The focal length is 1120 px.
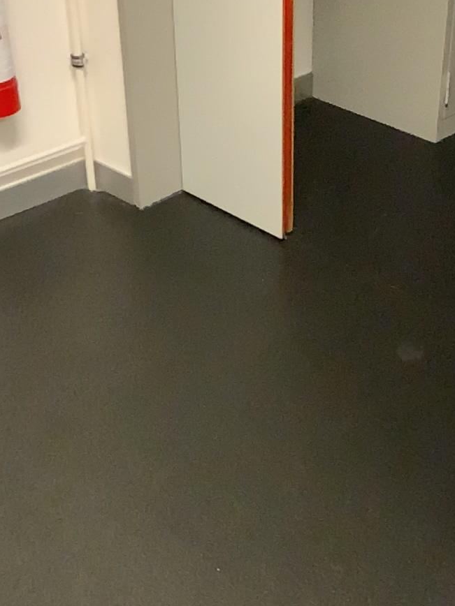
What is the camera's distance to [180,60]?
9.06 feet

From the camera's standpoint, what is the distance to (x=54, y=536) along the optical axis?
1940 millimetres

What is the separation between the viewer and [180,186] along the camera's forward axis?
2938mm

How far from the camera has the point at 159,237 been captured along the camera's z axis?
9.20 ft

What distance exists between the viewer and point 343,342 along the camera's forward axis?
2400mm

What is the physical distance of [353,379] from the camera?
2.29 meters

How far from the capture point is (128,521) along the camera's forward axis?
1.97 metres

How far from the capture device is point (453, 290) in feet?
8.40

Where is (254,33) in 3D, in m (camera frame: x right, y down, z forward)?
(0.06, -0.62, 2.56)

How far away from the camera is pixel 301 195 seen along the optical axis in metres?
2.97

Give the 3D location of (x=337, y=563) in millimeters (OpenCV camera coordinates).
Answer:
(184, 433, 1868)
